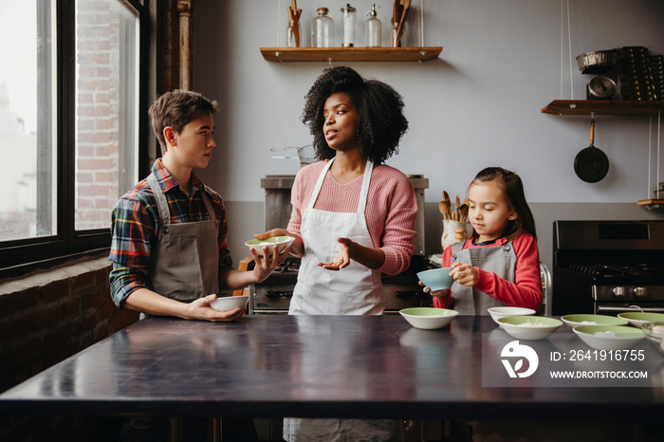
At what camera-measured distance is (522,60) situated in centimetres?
330

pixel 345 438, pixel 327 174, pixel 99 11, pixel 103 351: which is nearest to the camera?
pixel 103 351

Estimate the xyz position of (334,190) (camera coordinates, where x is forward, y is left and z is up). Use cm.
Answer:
(184, -1, 11)

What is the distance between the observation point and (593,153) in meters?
3.28

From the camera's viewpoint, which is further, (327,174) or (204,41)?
(204,41)

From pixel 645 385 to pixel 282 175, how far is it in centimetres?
235

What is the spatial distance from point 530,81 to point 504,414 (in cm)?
293

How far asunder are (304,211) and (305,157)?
51.4 inches

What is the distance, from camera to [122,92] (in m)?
2.68

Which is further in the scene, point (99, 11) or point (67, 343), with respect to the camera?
point (99, 11)

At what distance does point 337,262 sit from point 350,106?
0.64 metres

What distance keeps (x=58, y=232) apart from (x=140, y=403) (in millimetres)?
1360

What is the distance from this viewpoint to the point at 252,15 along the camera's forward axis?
3.28 meters

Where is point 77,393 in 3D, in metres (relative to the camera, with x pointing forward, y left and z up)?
(0.87, 0.45, -0.30)

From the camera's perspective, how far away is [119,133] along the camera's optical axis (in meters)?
2.63

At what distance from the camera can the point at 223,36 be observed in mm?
3285

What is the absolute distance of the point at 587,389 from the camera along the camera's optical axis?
912mm

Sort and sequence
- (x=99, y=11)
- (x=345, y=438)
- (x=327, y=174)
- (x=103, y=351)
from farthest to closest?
(x=99, y=11) > (x=327, y=174) > (x=345, y=438) > (x=103, y=351)

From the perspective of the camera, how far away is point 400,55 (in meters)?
3.16

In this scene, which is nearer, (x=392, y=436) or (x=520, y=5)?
(x=392, y=436)

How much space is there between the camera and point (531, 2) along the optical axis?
10.8 ft

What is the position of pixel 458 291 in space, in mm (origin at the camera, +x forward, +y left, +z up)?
(1777, -451, -252)

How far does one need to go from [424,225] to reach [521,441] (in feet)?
6.65
